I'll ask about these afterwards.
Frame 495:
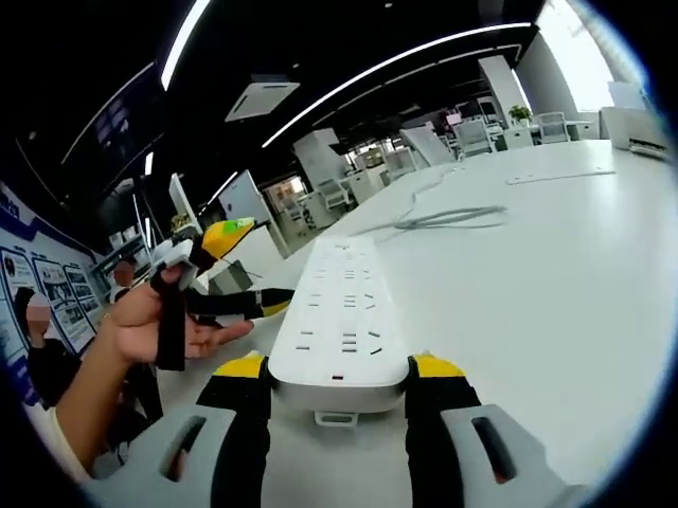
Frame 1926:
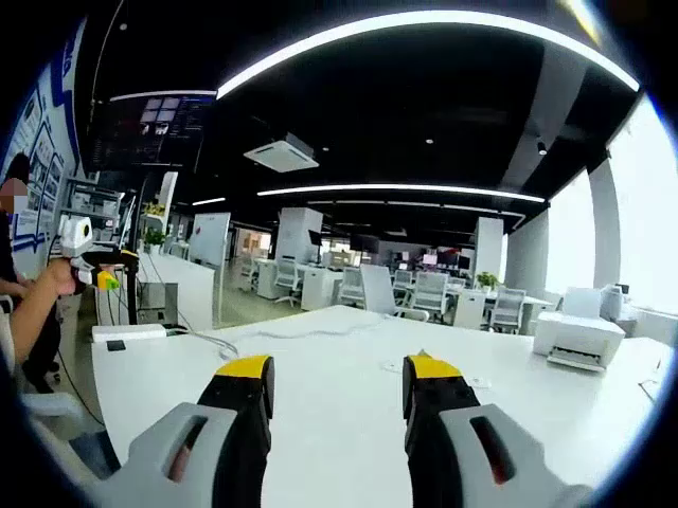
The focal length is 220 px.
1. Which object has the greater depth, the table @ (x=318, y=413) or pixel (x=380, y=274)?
Pixel (x=380, y=274) is further.
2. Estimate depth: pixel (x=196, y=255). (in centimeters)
Pixel (x=196, y=255) sits about 246 centimeters away.
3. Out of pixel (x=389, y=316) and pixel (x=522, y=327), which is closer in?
Pixel (x=389, y=316) is closer.
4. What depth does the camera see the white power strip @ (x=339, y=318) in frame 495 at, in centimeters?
13 centimeters from the camera.
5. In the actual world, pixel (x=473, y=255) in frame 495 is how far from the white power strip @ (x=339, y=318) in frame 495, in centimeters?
Around 16 centimeters, point to point.
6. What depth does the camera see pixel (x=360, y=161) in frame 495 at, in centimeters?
I'd estimate 562 centimeters.
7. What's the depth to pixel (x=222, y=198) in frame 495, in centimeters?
Close to 262 centimeters.
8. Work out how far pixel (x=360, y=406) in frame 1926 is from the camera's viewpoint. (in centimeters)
Around 34 centimeters.
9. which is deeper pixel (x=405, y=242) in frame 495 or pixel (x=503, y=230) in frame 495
Pixel (x=405, y=242) in frame 495 is further.
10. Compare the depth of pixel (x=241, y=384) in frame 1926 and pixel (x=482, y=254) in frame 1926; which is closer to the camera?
The closer one is pixel (x=241, y=384) in frame 1926.
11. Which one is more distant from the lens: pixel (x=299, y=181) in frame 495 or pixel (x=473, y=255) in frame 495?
pixel (x=299, y=181) in frame 495
